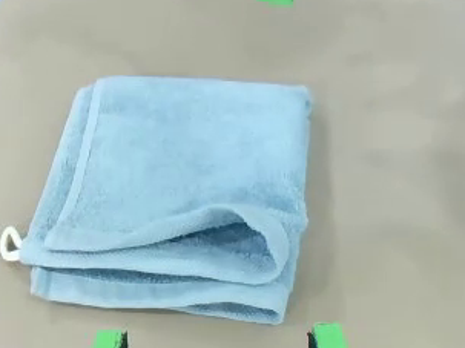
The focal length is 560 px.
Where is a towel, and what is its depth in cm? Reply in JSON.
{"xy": [169, 209], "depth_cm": 37.8}
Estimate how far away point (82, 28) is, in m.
0.481
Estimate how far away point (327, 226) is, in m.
0.374
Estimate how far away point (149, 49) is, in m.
0.463
